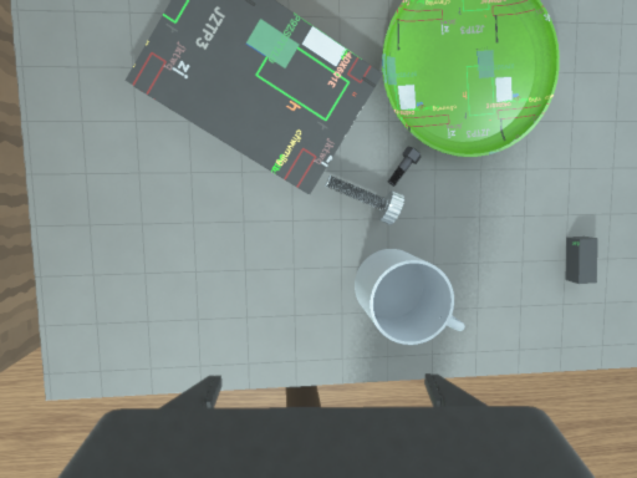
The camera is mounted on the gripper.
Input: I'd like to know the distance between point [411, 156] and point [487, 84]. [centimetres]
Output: 13.1
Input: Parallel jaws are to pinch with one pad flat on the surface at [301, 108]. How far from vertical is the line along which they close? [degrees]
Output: 0
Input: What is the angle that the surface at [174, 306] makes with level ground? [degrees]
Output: 0
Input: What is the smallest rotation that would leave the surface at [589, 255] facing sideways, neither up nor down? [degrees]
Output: 90
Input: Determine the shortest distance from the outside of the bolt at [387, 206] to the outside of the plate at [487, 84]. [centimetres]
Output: 6.4
